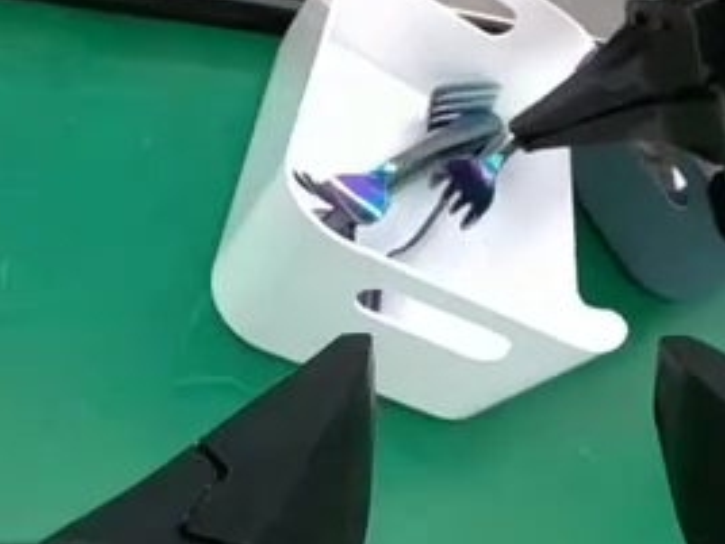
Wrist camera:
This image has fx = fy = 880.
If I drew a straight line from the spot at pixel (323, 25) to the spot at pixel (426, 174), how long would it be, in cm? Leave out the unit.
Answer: 11.2
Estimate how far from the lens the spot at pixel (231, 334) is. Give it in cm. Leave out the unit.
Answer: 32.6
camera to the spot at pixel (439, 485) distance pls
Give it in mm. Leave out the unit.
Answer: 340
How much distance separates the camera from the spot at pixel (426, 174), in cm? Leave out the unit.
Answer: 39.9
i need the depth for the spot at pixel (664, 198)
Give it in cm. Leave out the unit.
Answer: 43.4
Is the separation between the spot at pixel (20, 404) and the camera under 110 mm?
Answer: no
